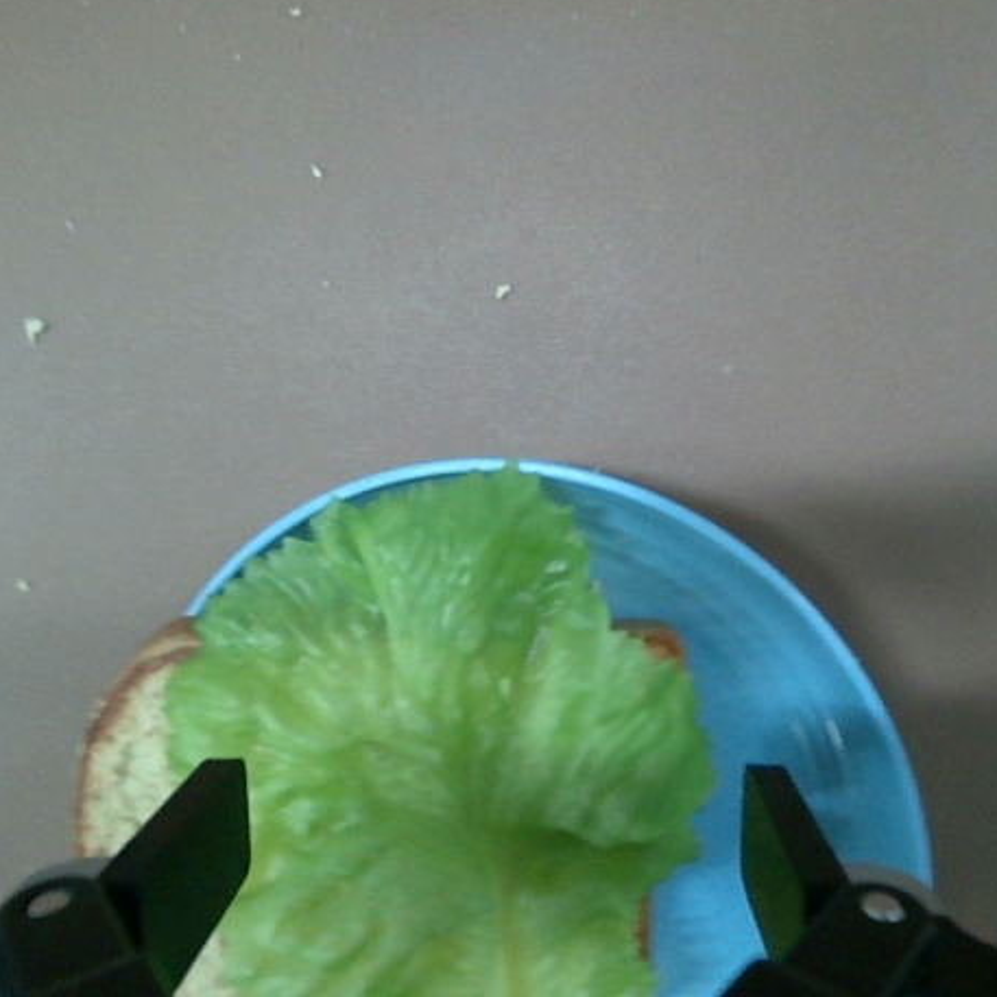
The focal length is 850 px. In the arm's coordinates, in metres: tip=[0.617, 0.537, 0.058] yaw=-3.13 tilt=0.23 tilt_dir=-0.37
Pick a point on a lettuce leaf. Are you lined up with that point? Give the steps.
Lettuce leaf: pixel (478, 766)
Spot straight below the gripper: (530, 747)
Error right in the image: about -0.012 m
Error up in the image: about -0.005 m
Image right, in the arm's axes = (cos(yaw), sin(yaw)) = (cos(-3.13), sin(-3.13)) = (-1.000, -0.012)
Image up, in the arm's axes = (-sin(yaw), cos(yaw)) = (0.012, -1.000)
Move = error right * image right + error up * image up = -0.012 * (-1.000, -0.012) + (-0.005) * (0.012, -1.000) = (0.012, 0.005) m
Target = tip + move = (0.617, 0.537) + (0.012, 0.005) = (0.629, 0.542) m
Distance to move = sqrt(0.012^2 + 0.005^2) = 0.013 m
Lined up (within 0.02 m)? 0.013 < 0.02, so yes
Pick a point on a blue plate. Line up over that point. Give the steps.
Blue plate: pixel (788, 701)
Spot straight below the gripper: (530, 747)
Error right in the image: about 0.056 m
Error up in the image: about 0.006 m
Image right, in the arm's axes = (cos(yaw), sin(yaw)) = (cos(-3.13), sin(-3.13)) = (-1.000, -0.012)
Image up, in the arm's axes = (-sin(yaw), cos(yaw)) = (0.012, -1.000)
Move = error right * image right + error up * image up = 0.056 * (-1.000, -0.012) + 0.006 * (0.012, -1.000) = (-0.056, -0.007) m
Target = tip + move = (0.617, 0.537) + (-0.056, -0.007) = (0.561, 0.530) m
Distance to move = sqrt((-0.056)^2 + (-0.007)^2) = 0.056 m
Lined up before moving (within 0.02 m)? 0.056 >= 0.02, so no
